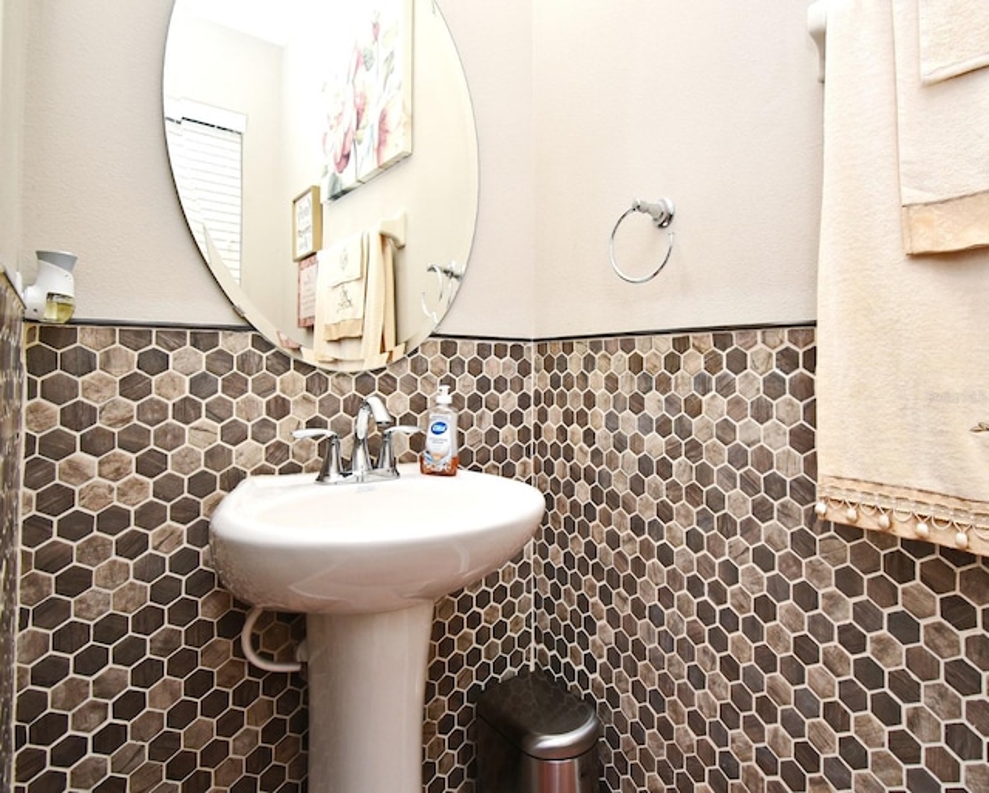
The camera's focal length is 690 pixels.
Measured in 3D, the distance from the sink drain pipe located at (255, 656) to the chrome towel ring located at (659, 220) is 3.7 feet.
Taking its longest dimension, the soap dispenser bottle measures about 0.6 feet.
Measured end to end, the white sink basin is approximately 1.5 feet.
The real width of the soap dispenser bottle is roughly 0.2 feet.
At full length, the chrome towel ring located at (659, 220) measures close to 0.6 feet.
